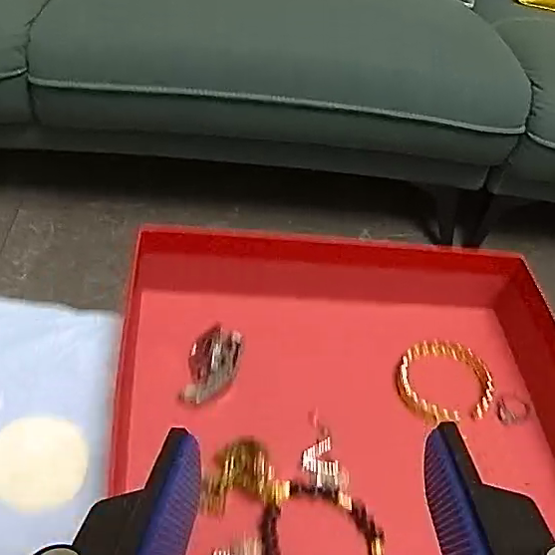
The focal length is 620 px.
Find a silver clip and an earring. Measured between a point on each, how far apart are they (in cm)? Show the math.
Silver clip: at (213, 366), depth ≈ 31.8 cm
Earring: at (328, 465), depth ≈ 30.2 cm
Gap in the image plane ≈ 7.7 cm
Depth gap = 31.8 - 30.2 = 1.6 cm
Distance = sqrt(gap in the image plane^2 + depth gap^2) = sqrt(7.7^2 + 1.6^2) = 7.9 cm
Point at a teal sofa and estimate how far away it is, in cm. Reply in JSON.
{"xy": [253, 52], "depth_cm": 74.8}
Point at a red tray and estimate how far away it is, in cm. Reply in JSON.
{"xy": [323, 256], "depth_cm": 36.1}
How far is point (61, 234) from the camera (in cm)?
94.3
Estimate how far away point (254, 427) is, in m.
0.31
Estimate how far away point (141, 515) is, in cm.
8.9
